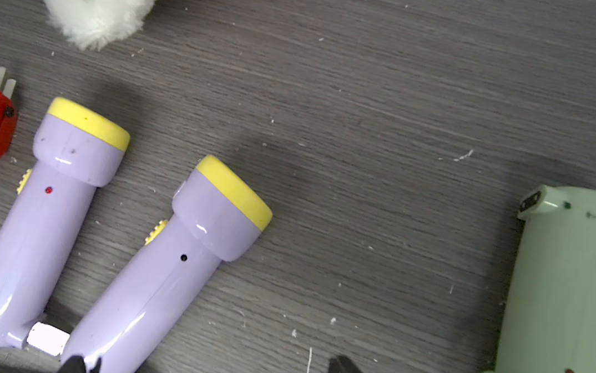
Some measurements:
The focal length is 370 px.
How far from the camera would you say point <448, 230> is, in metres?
Estimated at 0.22 metres.

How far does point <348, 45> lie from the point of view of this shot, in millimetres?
The depth is 236 millimetres.

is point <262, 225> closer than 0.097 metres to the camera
nope

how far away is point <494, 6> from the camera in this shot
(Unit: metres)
It's roughly 0.25 metres from the lens.

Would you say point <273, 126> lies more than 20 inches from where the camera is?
nope

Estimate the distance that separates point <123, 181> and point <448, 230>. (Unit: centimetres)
About 18 centimetres apart.

